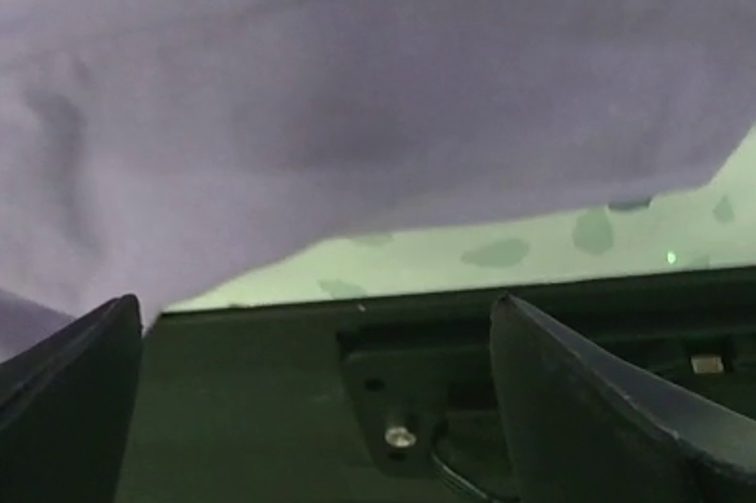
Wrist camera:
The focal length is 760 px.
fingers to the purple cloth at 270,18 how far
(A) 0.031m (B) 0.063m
(B) 0.063m
